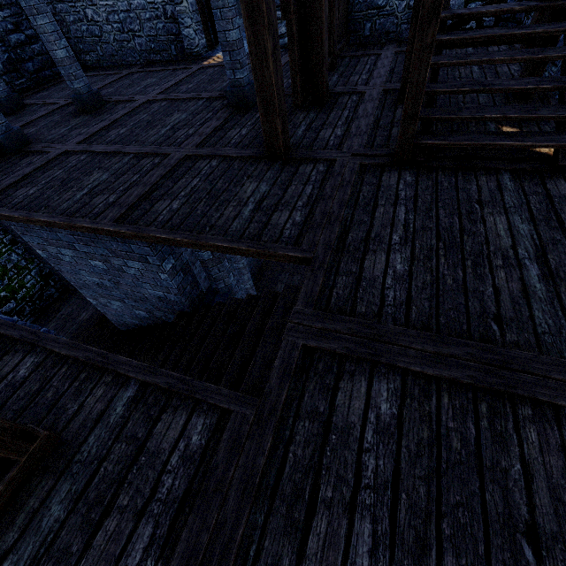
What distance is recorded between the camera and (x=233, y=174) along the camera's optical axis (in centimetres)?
438

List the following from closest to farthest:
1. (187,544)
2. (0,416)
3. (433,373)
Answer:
(187,544) → (433,373) → (0,416)

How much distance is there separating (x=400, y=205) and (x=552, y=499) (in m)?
2.79

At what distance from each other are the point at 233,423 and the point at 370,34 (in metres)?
11.1

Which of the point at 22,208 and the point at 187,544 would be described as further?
the point at 22,208

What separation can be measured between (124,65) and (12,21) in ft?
11.1

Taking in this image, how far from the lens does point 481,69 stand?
19.7 ft

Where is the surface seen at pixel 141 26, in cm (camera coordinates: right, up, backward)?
(-517, 936, -1031)

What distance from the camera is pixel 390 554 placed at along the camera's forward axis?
150 centimetres

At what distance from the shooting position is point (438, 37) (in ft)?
12.7

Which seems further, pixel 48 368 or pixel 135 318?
pixel 135 318

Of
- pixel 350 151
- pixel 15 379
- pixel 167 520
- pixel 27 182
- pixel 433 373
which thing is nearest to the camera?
pixel 167 520

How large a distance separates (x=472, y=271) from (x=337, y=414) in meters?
1.83

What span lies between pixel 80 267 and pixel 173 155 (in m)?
2.69

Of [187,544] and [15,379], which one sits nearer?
[187,544]

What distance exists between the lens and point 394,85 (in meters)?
5.95

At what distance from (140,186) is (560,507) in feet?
18.0

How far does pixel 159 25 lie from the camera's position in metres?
10.1

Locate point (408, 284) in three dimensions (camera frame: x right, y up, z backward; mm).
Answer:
(1156, -12, -2615)

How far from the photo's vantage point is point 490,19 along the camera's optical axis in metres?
7.52

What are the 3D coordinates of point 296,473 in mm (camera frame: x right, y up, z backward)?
(86, -1196, -1776)

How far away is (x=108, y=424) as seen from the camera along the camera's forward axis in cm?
212

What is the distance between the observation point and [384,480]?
1.70 metres
